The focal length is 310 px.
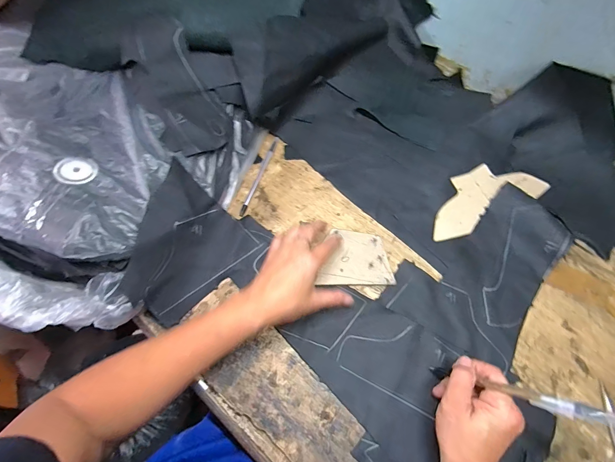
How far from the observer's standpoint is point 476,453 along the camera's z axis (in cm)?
26.8

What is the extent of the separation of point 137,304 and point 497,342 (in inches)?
16.40

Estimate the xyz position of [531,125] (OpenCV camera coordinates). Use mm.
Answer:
(334, -157, 459)

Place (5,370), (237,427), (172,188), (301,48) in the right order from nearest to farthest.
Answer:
(237,427)
(172,188)
(301,48)
(5,370)

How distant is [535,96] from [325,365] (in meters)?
0.480

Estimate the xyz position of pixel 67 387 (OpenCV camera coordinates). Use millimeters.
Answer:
(-218, 142, 286)

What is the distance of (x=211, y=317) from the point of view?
314 mm

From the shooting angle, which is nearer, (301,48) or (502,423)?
(502,423)

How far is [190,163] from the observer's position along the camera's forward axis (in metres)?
0.389

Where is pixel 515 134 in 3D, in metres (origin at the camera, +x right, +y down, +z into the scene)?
(0.314, -0.145, 0.467)

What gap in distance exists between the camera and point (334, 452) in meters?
0.325

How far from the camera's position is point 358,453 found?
0.326 metres

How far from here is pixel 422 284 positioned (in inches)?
15.73

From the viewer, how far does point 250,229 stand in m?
0.419

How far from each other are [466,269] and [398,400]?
18.7 cm

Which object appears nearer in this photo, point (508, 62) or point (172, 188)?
point (172, 188)

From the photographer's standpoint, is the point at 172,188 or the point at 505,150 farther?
the point at 505,150

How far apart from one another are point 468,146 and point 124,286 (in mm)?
497

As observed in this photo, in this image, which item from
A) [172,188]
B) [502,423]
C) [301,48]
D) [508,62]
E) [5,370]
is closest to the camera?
[502,423]

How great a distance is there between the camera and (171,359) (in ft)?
0.971

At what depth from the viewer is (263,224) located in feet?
1.420

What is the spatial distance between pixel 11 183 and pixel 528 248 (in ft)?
1.999

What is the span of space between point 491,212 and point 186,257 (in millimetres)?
413
